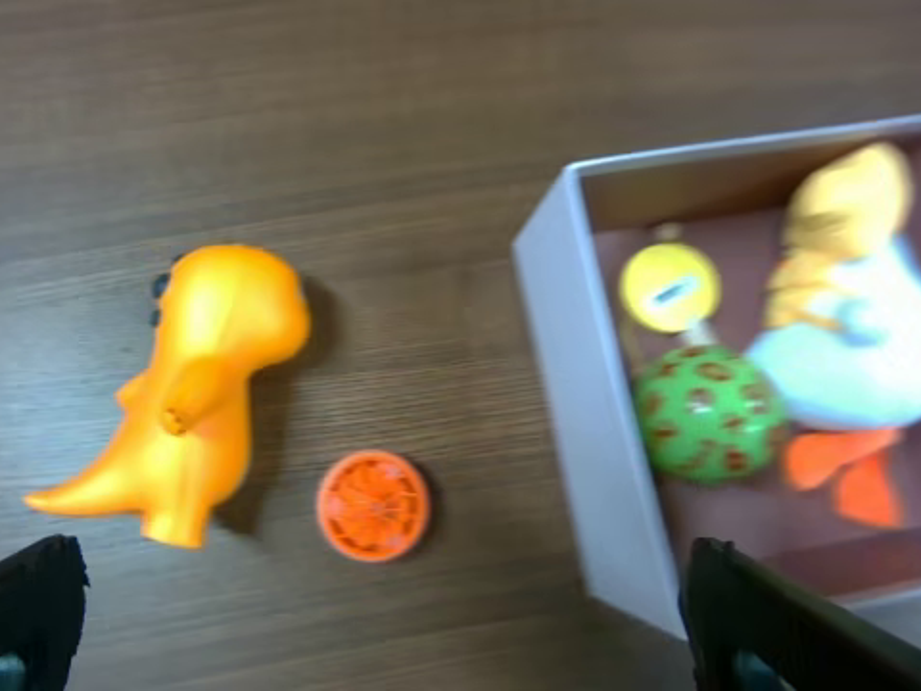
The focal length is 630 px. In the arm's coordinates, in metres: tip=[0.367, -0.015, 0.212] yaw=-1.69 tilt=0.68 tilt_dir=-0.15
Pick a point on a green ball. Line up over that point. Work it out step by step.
Green ball: pixel (712, 415)
Spot straight below the gripper: (373, 514)
Error right in the picture ≈ 0.147 m
Error up in the picture ≈ 0.044 m
Picture right, in the arm's axes = (cos(yaw), sin(yaw)) = (cos(-1.69), sin(-1.69)) = (-0.119, -0.993)
Picture up, in the arm's axes = (-sin(yaw), cos(yaw)) = (0.993, -0.119)
Move = error right × picture right + error up × picture up = 0.147 × (-0.119, -0.993) + 0.044 × (0.993, -0.119) = (0.026, -0.151) m
Target = tip + move = (0.367, -0.015) + (0.026, -0.151) = (0.393, -0.166) m
Distance to move = √(0.026² + (-0.151)²) = 0.153 m
Lined up before the move (within 0.02 m)? 0.153 ≥ 0.02, so no
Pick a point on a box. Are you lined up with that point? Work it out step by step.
Box: pixel (716, 185)
Spot straight below the gripper: (373, 514)
Error right in the picture ≈ 0.168 m
Error up in the picture ≈ 0.160 m
Picture right, in the arm's axes = (cos(yaw), sin(yaw)) = (cos(-1.69), sin(-1.69)) = (-0.119, -0.993)
Picture up, in the arm's axes = (-sin(yaw), cos(yaw)) = (0.993, -0.119)
Move = error right × picture right + error up × picture up = 0.168 × (-0.119, -0.993) + 0.160 × (0.993, -0.119) = (0.139, -0.186) m
Target = tip + move = (0.367, -0.015) + (0.139, -0.186) = (0.506, -0.201) m
Distance to move = √(0.139² + (-0.186)²) = 0.232 m
Lined up (within 0.02 m)? 0.232 ≥ 0.02, so no
